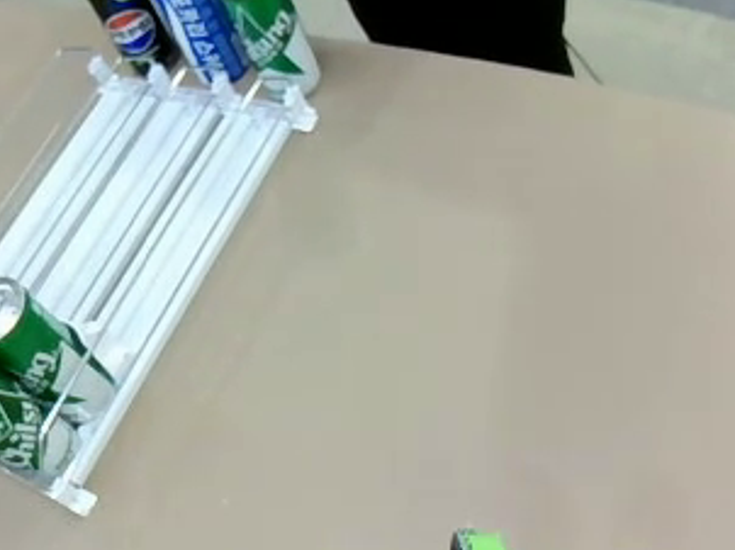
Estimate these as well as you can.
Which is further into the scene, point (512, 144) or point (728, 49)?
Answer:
point (728, 49)
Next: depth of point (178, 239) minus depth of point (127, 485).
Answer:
approx. 10.1 cm
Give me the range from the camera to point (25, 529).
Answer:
approx. 60.4 cm
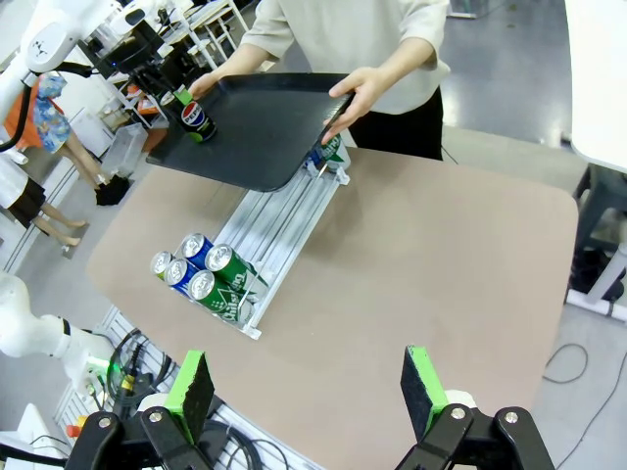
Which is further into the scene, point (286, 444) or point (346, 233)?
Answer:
point (346, 233)
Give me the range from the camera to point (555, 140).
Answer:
approx. 160.9 cm
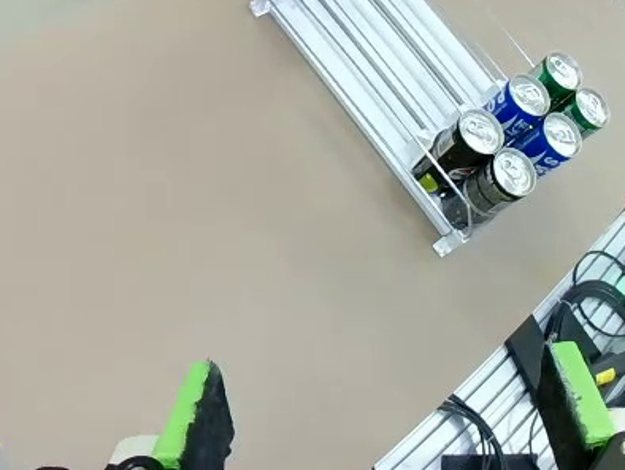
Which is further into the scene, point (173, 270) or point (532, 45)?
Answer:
point (532, 45)
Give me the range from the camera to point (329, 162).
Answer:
approx. 63.2 cm
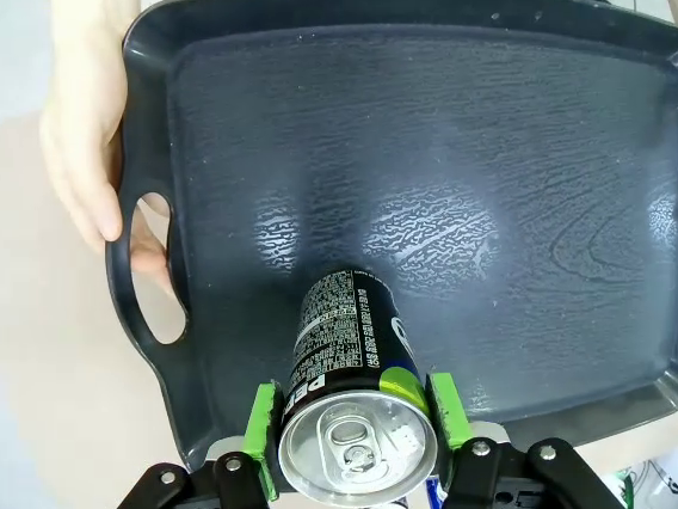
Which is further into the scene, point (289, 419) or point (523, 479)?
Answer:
point (289, 419)
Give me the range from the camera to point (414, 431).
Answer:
approx. 12.0 cm
